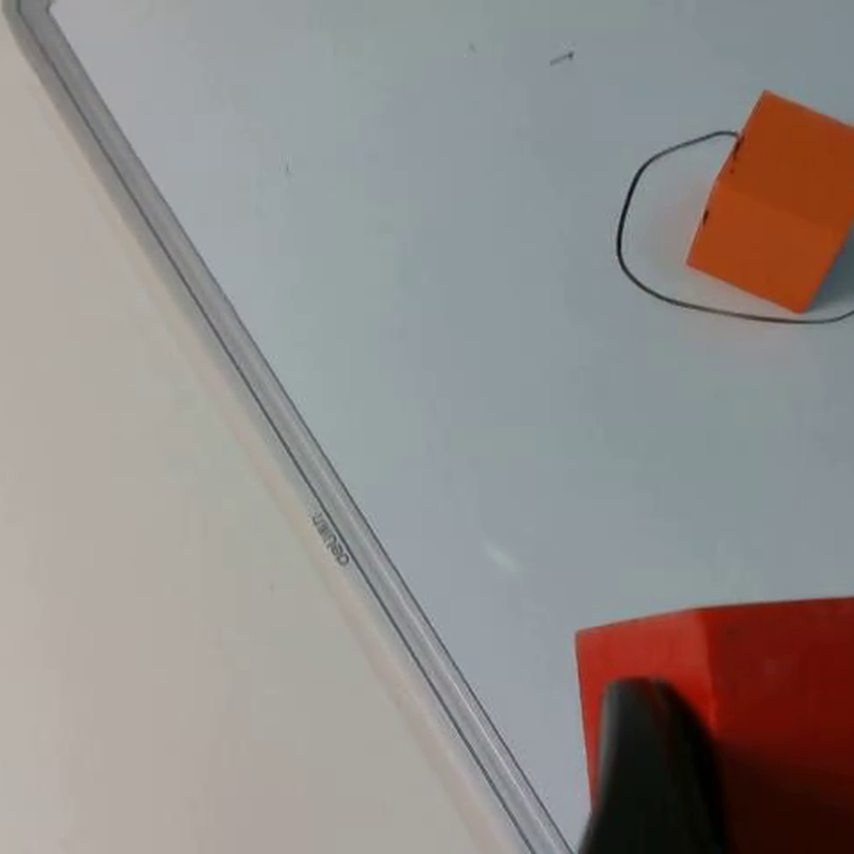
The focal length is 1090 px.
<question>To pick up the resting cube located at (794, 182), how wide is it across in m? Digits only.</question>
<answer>0.050</answer>
